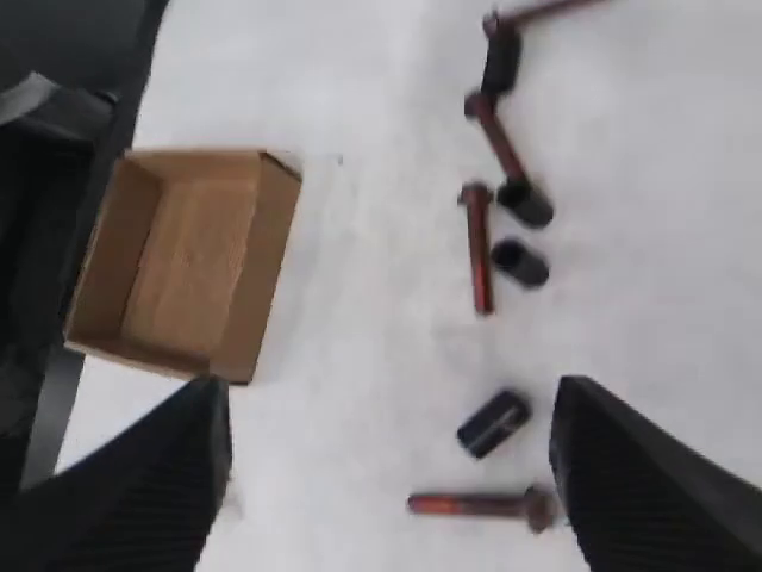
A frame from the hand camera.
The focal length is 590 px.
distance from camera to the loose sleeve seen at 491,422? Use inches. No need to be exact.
11 in.
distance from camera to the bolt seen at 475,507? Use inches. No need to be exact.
11 in.
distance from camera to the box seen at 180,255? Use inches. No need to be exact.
17 in.
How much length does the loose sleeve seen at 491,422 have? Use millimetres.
38 mm.
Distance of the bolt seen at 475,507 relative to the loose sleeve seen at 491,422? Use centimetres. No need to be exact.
4 cm.
